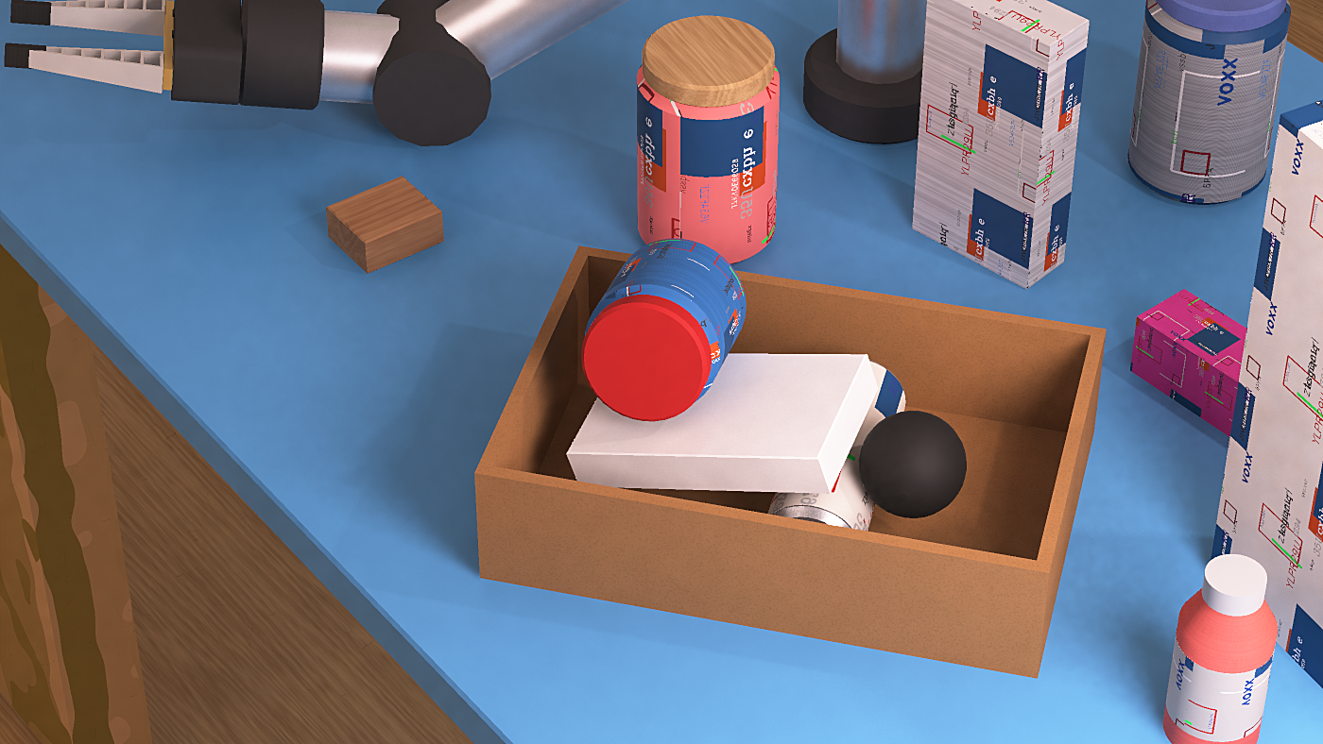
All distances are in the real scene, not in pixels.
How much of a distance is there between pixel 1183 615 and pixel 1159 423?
248mm

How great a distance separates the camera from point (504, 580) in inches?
64.61

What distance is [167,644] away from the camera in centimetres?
286.4

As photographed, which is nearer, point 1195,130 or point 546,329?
point 546,329

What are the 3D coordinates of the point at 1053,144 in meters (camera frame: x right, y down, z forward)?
(0.226, -0.131, 1.778)

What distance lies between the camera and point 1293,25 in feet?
12.010

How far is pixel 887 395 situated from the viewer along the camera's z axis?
66.39 inches

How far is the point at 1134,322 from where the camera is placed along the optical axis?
5.943 feet

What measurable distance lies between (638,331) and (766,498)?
139 millimetres

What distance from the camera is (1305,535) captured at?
155.0 centimetres

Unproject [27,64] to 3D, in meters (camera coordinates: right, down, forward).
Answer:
(-0.385, -0.187, 1.874)

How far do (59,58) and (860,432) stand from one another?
56.5 centimetres

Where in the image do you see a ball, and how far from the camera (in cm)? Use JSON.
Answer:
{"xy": [912, 464], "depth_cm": 159.5}

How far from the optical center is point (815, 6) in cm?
207.2

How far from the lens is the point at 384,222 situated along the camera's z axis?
184.6 centimetres

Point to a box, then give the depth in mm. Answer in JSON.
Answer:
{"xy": [1000, 131], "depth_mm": 1785}

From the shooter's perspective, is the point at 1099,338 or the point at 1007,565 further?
the point at 1099,338

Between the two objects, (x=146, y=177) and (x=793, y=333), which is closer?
(x=793, y=333)

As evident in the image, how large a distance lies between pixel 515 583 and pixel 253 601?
1308mm
